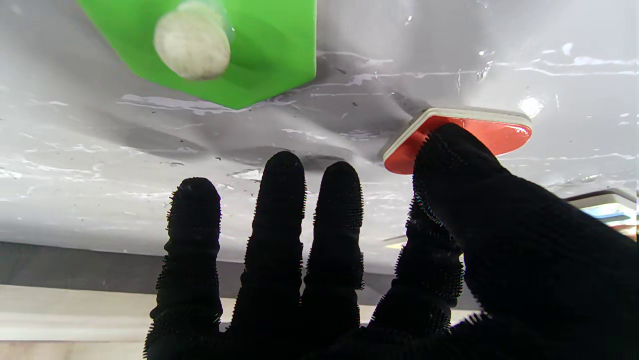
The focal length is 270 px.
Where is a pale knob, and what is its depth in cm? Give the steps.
Location: (227, 48)
Edge pixels: (155, 48), (226, 34)
Apparent size = √((226 − 155)² + (48 − 34)²) = 72 px
Real size ≈ 1.3 cm
Depth = focal length × real size / apparent size = 270 × 1.3 / 72 = 4.9 cm
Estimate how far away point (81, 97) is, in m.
0.080
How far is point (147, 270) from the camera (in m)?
0.414
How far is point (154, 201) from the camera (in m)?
0.173
